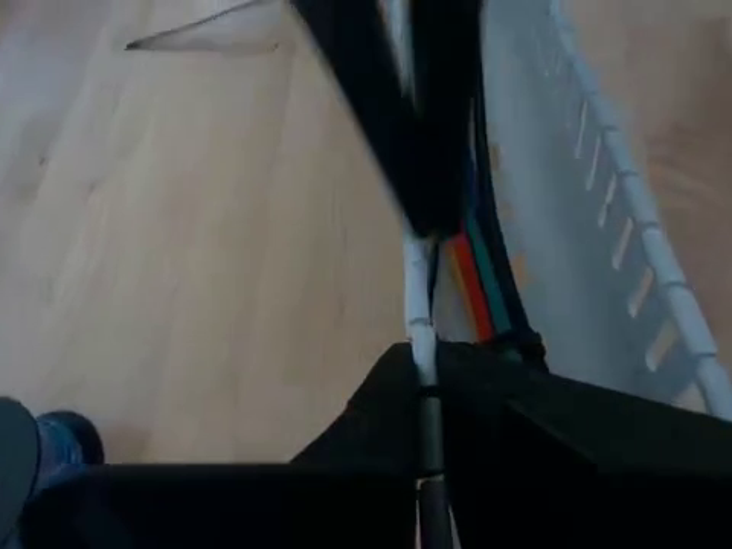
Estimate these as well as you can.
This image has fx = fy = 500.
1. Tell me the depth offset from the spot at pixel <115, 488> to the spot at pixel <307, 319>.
185 mm
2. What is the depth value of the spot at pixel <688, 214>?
184 mm
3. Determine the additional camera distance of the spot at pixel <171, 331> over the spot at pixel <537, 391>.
177 mm
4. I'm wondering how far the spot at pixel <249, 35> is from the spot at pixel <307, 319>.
211 mm
